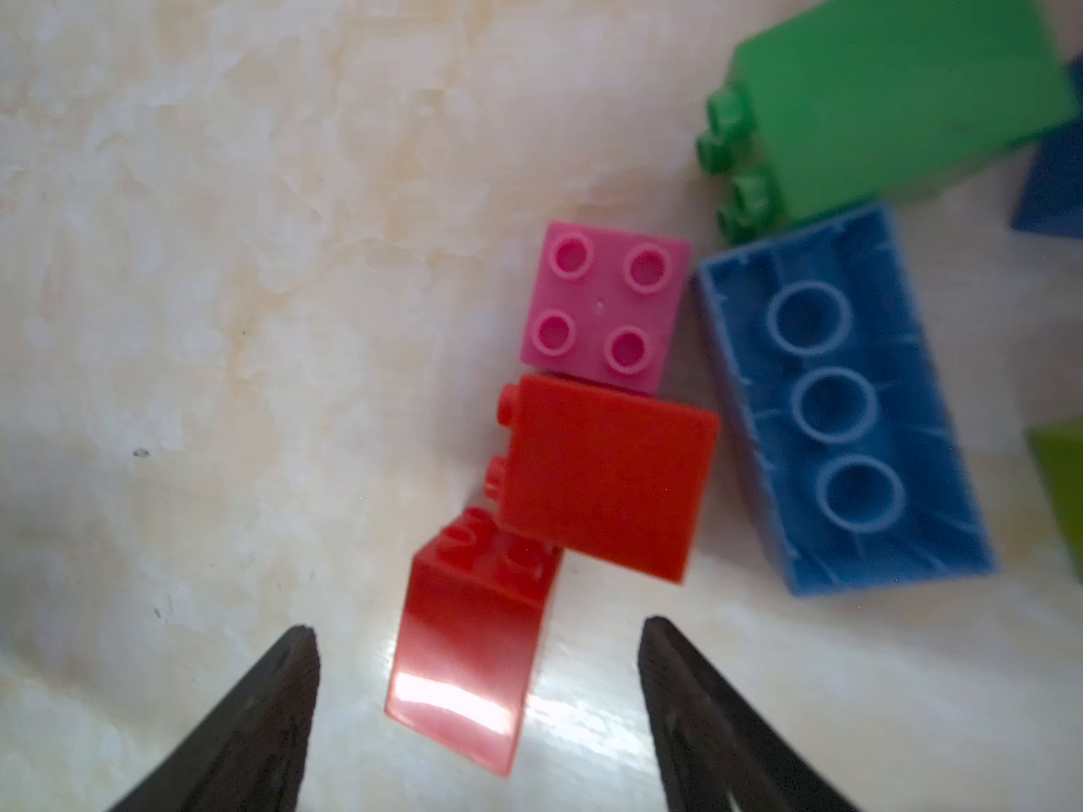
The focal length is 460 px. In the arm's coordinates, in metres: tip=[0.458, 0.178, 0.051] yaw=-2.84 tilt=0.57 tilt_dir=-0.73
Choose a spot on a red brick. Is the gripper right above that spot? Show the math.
Red brick: at (470, 653)
Where the gripper would land: (489, 635)
Gap right in the image ~ -0.005 m
Gap up in the image ~ -0.005 m
Image right, in the arm's axes = (cos(yaw), sin(yaw)) = (cos(-2.84), sin(-2.84)) = (-0.955, -0.297)
Image up, in the arm's axes = (-sin(yaw), cos(yaw)) = (0.297, -0.955)
Move = gap right * image right + gap up * image up = -0.005 * (-0.955, -0.297) + (-0.005) * (0.297, -0.955) = (0.003, 0.006) m
Goal = tip + move = (0.458, 0.178) + (0.003, 0.006) = (0.461, 0.184) m
Distance to move = sqrt(0.003**2 + 0.006**2) = 0.007 m
Lined up (within 0.02 m)? 0.007 < 0.02, so yes
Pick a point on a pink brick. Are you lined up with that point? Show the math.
Pink brick: at (607, 306)
Where the gripper would land: (489, 635)
Gap right in the image ~ 0.025 m
Gap up in the image ~ 0.069 m
Image right, in the arm's axes = (cos(yaw), sin(yaw)) = (cos(-2.84), sin(-2.84)) = (-0.955, -0.297)
Image up, in the arm's axes = (-sin(yaw), cos(yaw)) = (0.297, -0.955)
Move = gap right * image right + gap up * image up = 0.025 * (-0.955, -0.297) + 0.069 * (0.297, -0.955) = (-0.003, -0.073) m
Goal = tip + move = (0.458, 0.178) + (-0.003, -0.073) = (0.455, 0.105) m
Distance to move = sqrt((-0.003)**2 + (-0.073)**2) = 0.073 m
Lined up (within 0.02 m)? 0.073 >= 0.02, so no
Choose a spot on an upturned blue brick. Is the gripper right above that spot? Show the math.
Upturned blue brick: at (843, 400)
Where the gripper would land: (489, 635)
Gap right in the image ~ 0.068 m
Gap up in the image ~ 0.049 m
Image right, in the arm's axes = (cos(yaw), sin(yaw)) = (cos(-2.84), sin(-2.84)) = (-0.955, -0.297)
Image up, in the arm's axes = (-sin(yaw), cos(yaw)) = (0.297, -0.955)
Move = gap right * image right + gap up * image up = 0.068 * (-0.955, -0.297) + 0.049 * (0.297, -0.955) = (-0.050, -0.067) m
Goal = tip + move = (0.458, 0.178) + (-0.050, -0.067) = (0.408, 0.111) m
Distance to move = sqrt((-0.050)**2 + (-0.067)**2) = 0.084 m
Lined up (within 0.02 m)? 0.084 >= 0.02, so no
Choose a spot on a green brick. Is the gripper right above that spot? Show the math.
Green brick: at (886, 106)
Where the gripper would land: (489, 635)
Gap right in the image ~ 0.070 m
Gap up in the image ~ 0.093 m
Image right, in the arm's axes = (cos(yaw), sin(yaw)) = (cos(-2.84), sin(-2.84)) = (-0.955, -0.297)
Image up, in the arm's axes = (-sin(yaw), cos(yaw)) = (0.297, -0.955)
Move = gap right * image right + gap up * image up = 0.070 * (-0.955, -0.297) + 0.093 * (0.297, -0.955) = (-0.039, -0.110) m
Goal = tip + move = (0.458, 0.178) + (-0.039, -0.110) = (0.419, 0.068) m
Distance to move = sqrt((-0.039)**2 + (-0.110)**2) = 0.117 m
Lined up (within 0.02 m)? 0.117 >= 0.02, so no
